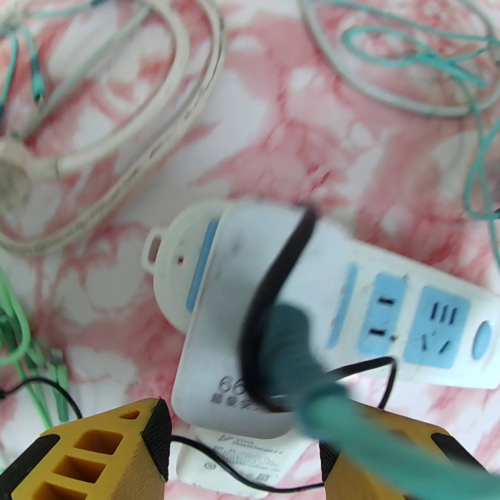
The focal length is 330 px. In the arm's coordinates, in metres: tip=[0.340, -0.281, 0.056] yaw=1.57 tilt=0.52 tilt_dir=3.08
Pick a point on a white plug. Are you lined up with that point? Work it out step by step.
White plug: at (213, 352)
Spot straight below the gripper: (225, 397)
Error right in the image ≈ -0.003 m
Error up in the image ≈ 0.015 m
Image right, in the arm's axes = (cos(yaw), sin(yaw)) = (cos(1.57), sin(1.57)) = (0.001, 1.000)
Image up, in the arm's axes = (-sin(yaw), cos(yaw)) = (-1.000, 0.001)
Move = error right × image right + error up × image up = -0.003 × (0.001, 1.000) + 0.015 × (-1.000, 0.001) = (-0.015, -0.003) m
Target = tip + move = (0.340, -0.281) + (-0.015, -0.003) = (0.325, -0.284) m
Distance to move = √((-0.015)² + (-0.003)²) = 0.015 m
Lined up (within 0.02 m)? 0.015 < 0.02, so yes
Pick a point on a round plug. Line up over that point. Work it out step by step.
Round plug: at (2, 166)
Spot straight below the gripper: (225, 397)
Error right in the image ≈ -0.093 m
Error up in the image ≈ 0.081 m
Image right, in the arm's axes = (cos(yaw), sin(yaw)) = (cos(1.57), sin(1.57)) = (0.001, 1.000)
Image up, in the arm's axes = (-sin(yaw), cos(yaw)) = (-1.000, 0.001)
Move = error right × image right + error up × image up = -0.093 × (0.001, 1.000) + 0.081 × (-1.000, 0.001) = (-0.081, -0.093) m
Target = tip + move = (0.340, -0.281) + (-0.081, -0.093) = (0.259, -0.374) m
Distance to move = √((-0.081)² + (-0.093)²) = 0.123 m
Lined up before moving (within 0.02 m)? 0.123 ≥ 0.02, so no
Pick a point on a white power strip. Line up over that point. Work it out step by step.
White power strip: at (427, 317)
Spot straight below the gripper: (225, 397)
Error right in the image ≈ 0.085 m
Error up in the image ≈ 0.019 m
Image right, in the arm's axes = (cos(yaw), sin(yaw)) = (cos(1.57), sin(1.57)) = (0.001, 1.000)
Image up, in the arm's axes = (-sin(yaw), cos(yaw)) = (-1.000, 0.001)
Move = error right × image right + error up × image up = 0.085 × (0.001, 1.000) + 0.019 × (-1.000, 0.001) = (-0.019, 0.085) m
Target = tip + move = (0.340, -0.281) + (-0.019, 0.085) = (0.321, -0.196) m
Distance to move = √((-0.019)² + 0.085²) = 0.087 m
Lined up before moving (within 0.02 m)? 0.087 ≥ 0.02, so no
